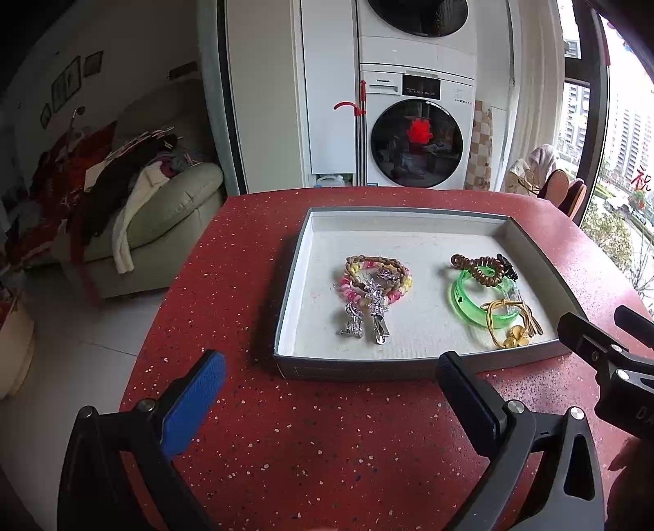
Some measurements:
What's the depth to the surface at (119,286)? Give it in m. 0.836 m
Depth reading at the surface at (350,112)? Give it in m. 1.036 m
please estimate depth for the surface at (515,253)
Give it in m. 0.278 m
Do you think the surface at (371,453) or the surface at (362,146) is closer to the camera? the surface at (371,453)
Estimate how far from the lens the surface at (445,375) is. Give it in m. 0.097 m
